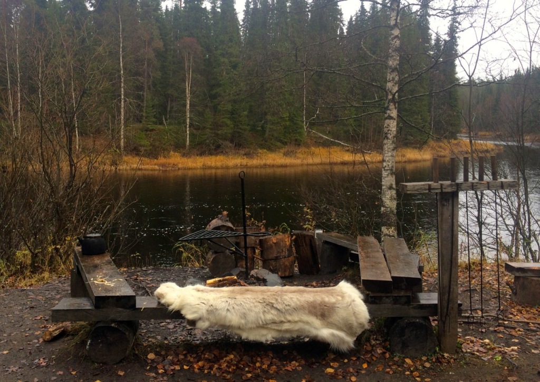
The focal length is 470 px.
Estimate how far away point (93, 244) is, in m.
4.707
